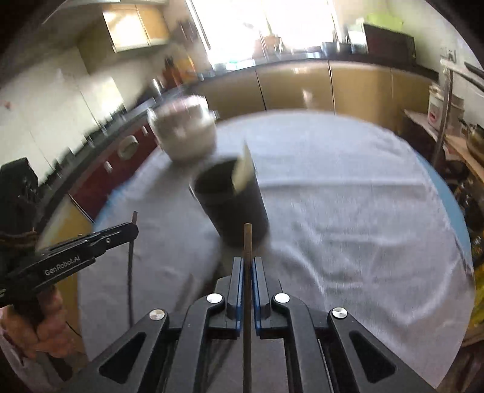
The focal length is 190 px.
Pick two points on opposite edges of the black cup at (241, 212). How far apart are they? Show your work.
True span ≈ 12.1 cm
Edges: (212, 165), (260, 241)
Apparent span = √((260 − 212)² + (241 − 165)²) = 90 px
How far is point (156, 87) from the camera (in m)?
1.083
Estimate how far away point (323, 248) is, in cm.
22.4
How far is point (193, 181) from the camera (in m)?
0.225
